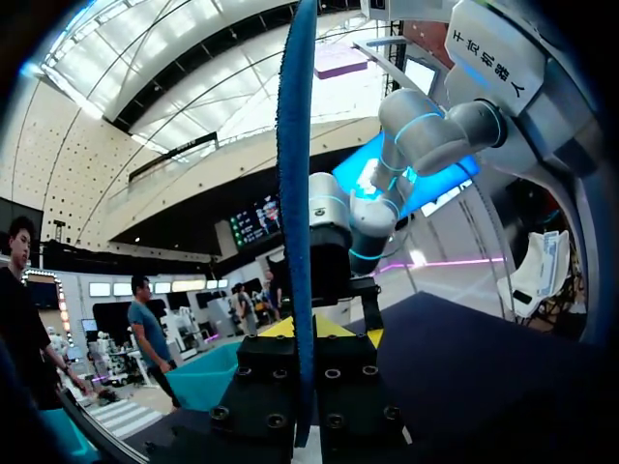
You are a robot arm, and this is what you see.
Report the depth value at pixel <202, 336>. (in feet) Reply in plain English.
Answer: I'd estimate 17.9 feet.
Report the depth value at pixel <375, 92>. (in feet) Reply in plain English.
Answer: I'd estimate 13.5 feet.
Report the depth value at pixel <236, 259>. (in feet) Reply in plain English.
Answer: I'd estimate 24.6 feet.
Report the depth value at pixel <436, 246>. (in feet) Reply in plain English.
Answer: I'd estimate 13.7 feet.
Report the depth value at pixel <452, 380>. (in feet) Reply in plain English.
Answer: I'd estimate 0.7 feet.
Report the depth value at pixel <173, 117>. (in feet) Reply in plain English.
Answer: I'd estimate 11.7 feet.
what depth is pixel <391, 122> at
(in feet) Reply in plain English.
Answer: About 1.1 feet.
